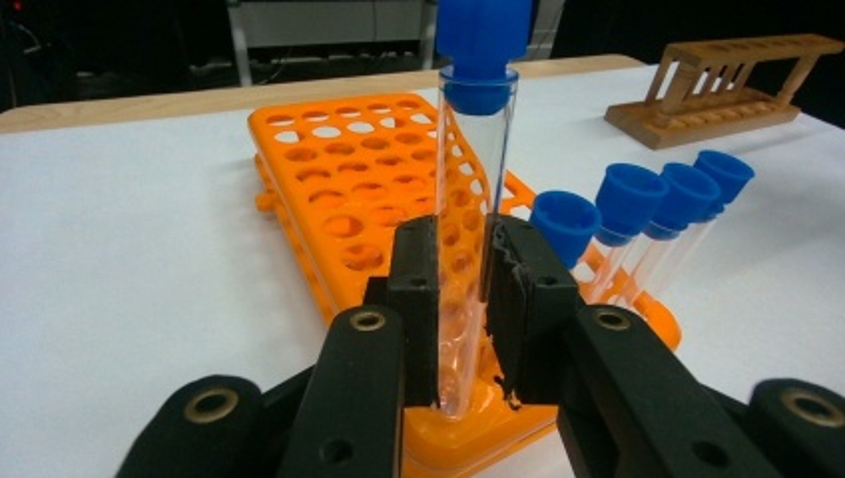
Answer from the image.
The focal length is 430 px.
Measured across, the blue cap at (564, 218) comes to 1.4 centimetres.
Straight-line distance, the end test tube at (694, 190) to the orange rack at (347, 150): 18.6 centimetres.
